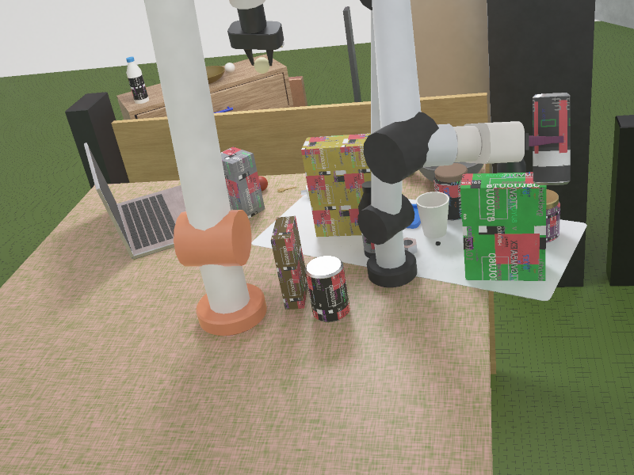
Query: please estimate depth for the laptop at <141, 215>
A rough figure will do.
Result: It's about 1.9 m away.
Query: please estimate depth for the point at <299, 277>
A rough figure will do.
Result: It's about 1.5 m away.
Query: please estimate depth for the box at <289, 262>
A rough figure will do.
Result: It's about 1.4 m away.
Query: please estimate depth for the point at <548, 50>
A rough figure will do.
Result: It's about 2.4 m away.
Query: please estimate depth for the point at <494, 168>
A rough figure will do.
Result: It's about 2.7 m away.
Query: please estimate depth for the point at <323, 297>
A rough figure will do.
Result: It's about 1.4 m away.
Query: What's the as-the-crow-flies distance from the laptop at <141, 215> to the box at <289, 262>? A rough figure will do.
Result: The distance is about 0.6 m.
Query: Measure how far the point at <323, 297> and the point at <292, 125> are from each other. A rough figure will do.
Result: Looks like 0.9 m.
